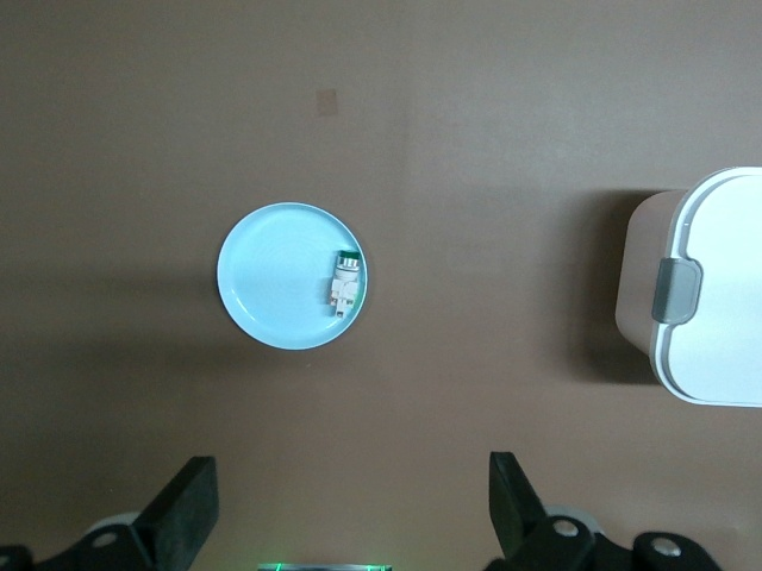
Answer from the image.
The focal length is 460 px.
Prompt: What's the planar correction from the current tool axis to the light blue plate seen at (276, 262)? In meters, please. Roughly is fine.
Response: 0.13 m to the left / 0.06 m up

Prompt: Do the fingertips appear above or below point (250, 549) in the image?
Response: above

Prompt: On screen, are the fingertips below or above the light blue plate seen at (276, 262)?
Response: below

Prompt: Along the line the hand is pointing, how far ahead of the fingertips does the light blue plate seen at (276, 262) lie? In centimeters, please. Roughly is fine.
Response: ~42 cm

